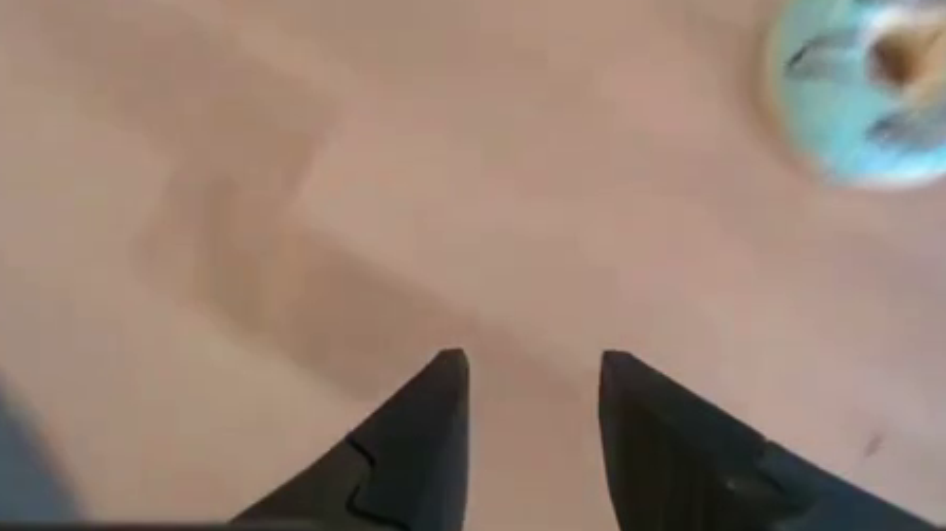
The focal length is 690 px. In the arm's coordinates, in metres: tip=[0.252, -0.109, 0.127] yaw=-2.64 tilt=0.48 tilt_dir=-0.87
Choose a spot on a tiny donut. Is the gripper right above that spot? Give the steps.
Tiny donut: pixel (896, 64)
Where the gripper would land: (547, 367)
Error right in the image ≈ 0.111 m
Error up in the image ≈ 0.096 m
Image right, in the arm's axes = (cos(yaw), sin(yaw)) = (cos(-2.64), sin(-2.64)) = (-0.877, -0.481)
Image up, in the arm's axes = (-sin(yaw), cos(yaw)) = (0.481, -0.877)
Move = error right · image right + error up · image up = 0.111 · (-0.877, -0.481) + 0.096 · (0.481, -0.877) = (-0.051, -0.138) m
Goal = tip + move = (0.252, -0.109) + (-0.051, -0.138) = (0.201, -0.247) m
Length of the move = √((-0.051)² + (-0.138)²) = 0.147 m
Lined up (within 0.02 m)? 0.147 ≥ 0.02, so no
